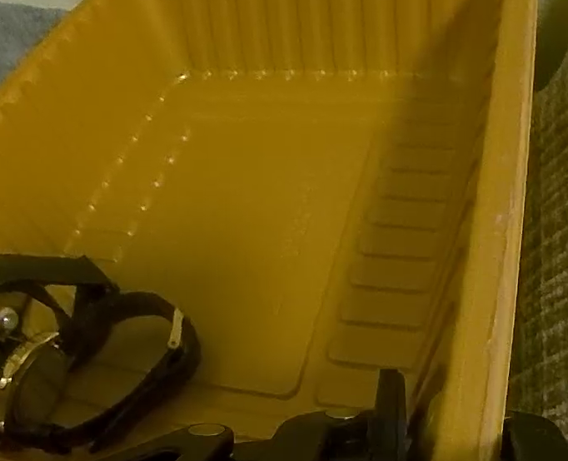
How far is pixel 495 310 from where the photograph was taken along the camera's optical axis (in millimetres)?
108

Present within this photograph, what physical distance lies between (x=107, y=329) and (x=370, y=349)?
0.090m

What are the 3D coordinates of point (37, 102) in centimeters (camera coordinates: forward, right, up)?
(24.5, -10.6, 5.2)

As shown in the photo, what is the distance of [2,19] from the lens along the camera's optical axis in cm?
35.7

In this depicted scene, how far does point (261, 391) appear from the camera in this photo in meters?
0.189

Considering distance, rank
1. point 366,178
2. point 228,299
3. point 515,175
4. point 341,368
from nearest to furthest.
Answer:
point 515,175 < point 341,368 < point 228,299 < point 366,178

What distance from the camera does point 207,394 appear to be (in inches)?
7.61

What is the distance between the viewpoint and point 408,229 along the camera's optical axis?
21.9cm

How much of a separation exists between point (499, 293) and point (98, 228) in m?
0.185

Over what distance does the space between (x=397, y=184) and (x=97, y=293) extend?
0.118m

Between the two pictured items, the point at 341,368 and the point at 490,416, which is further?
the point at 341,368

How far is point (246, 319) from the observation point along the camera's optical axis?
0.689 ft

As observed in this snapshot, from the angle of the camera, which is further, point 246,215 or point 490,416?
point 246,215

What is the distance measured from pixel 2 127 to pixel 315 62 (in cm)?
14.6

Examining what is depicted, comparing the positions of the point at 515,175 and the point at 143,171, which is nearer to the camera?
the point at 515,175

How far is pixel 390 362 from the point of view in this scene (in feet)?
0.602

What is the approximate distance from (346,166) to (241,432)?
4.62 inches

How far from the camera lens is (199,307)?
0.217 m

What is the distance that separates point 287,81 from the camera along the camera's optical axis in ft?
0.962

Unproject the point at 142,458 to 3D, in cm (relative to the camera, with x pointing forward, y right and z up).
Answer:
(8.0, -2.0, -3.1)

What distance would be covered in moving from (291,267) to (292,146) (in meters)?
0.064

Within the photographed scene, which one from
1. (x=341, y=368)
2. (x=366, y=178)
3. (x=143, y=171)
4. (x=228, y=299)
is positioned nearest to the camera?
(x=341, y=368)

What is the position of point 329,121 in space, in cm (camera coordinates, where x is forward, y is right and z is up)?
(26.9, 1.9, 4.7)
